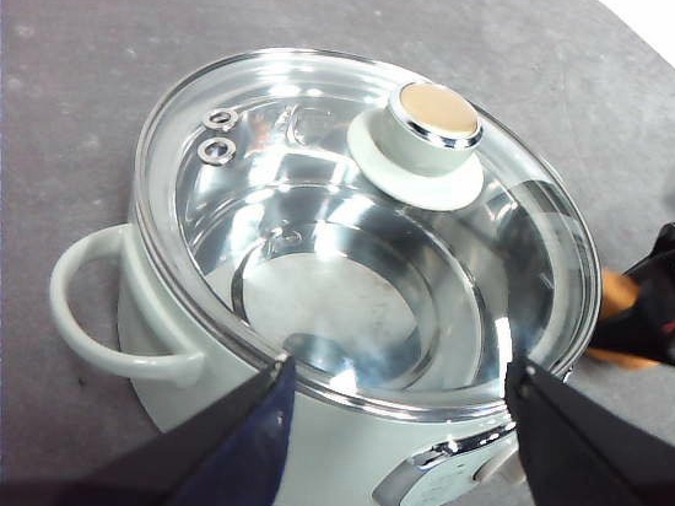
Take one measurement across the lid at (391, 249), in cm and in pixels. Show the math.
Physical size ≈ 22.9 cm
Opposite edges: (148, 119), (581, 350)
Size in the image = √((581 - 148)² + (350 - 119)²) = 491 px
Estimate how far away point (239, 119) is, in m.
0.305
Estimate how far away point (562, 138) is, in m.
0.686
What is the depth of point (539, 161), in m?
0.347
